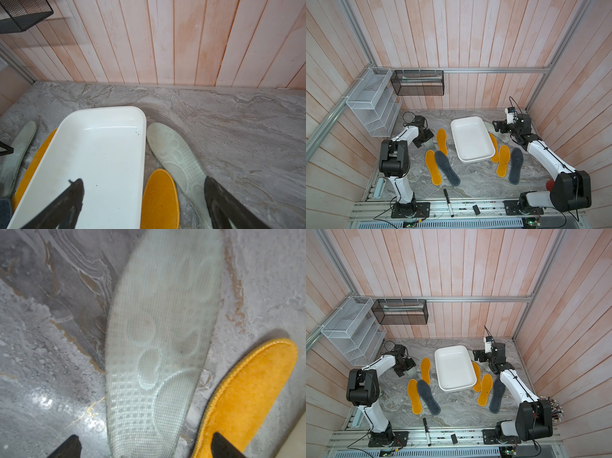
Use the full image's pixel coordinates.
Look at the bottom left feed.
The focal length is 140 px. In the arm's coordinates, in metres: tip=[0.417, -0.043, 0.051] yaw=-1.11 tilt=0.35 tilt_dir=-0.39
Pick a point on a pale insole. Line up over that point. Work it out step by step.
Pale insole: at (157, 352)
Going straight down, the gripper lands at: (137, 412)
Error right in the image ≈ 0.020 m
Error up in the image ≈ 0.048 m
Image right, in the arm's axes = (cos(yaw), sin(yaw)) = (cos(-1.11), sin(-1.11)) = (0.445, -0.896)
Image up, in the arm's axes = (-sin(yaw), cos(yaw)) = (0.896, 0.445)
Move = error right × image right + error up × image up = 0.020 × (0.445, -0.896) + 0.048 × (0.896, 0.445) = (0.052, 0.003) m
Target = tip + move = (0.417, -0.043) + (0.052, 0.003) = (0.469, -0.040) m
Distance to move = √(0.052² + 0.003²) = 0.052 m
Lined up before the move (within 0.02 m)? 0.052 ≥ 0.02, so no
